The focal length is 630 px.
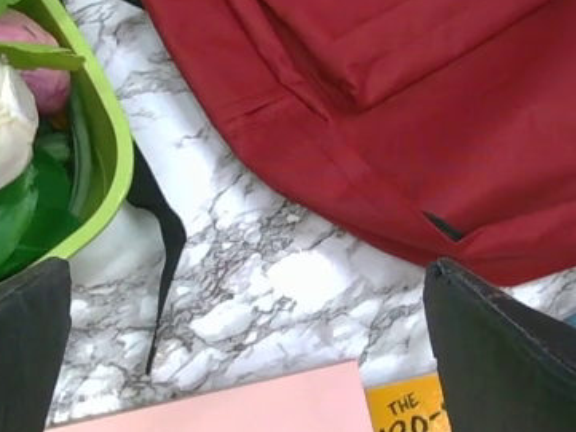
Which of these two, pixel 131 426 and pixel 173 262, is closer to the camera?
pixel 131 426

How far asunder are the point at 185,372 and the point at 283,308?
0.243 ft

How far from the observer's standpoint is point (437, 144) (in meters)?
0.417

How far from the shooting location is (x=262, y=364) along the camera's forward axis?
1.324 feet

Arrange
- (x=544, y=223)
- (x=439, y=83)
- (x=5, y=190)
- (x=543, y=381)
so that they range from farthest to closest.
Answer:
(x=439, y=83) → (x=544, y=223) → (x=5, y=190) → (x=543, y=381)

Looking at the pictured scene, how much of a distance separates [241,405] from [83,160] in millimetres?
173

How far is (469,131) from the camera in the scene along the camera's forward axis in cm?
41.7

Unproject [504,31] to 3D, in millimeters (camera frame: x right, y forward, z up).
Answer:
(166, 475, 142)

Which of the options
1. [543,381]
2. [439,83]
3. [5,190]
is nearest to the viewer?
[543,381]

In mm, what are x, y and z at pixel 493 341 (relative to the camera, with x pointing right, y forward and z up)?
(34, 106, -21)

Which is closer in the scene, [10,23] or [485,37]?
[10,23]

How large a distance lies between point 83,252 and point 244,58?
0.171 meters

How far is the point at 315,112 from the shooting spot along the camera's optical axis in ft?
1.397

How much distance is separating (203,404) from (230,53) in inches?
9.09

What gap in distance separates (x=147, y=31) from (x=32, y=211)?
0.190 m

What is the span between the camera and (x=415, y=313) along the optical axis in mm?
429

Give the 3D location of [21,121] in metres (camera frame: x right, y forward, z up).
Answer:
(-0.118, 0.271, 0.042)

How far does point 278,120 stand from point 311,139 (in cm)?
2.9

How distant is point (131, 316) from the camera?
1.301 ft

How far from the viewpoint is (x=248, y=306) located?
0.411 m

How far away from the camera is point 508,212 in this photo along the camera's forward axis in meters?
0.397

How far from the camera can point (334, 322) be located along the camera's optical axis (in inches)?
16.45

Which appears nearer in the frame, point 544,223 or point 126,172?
point 126,172
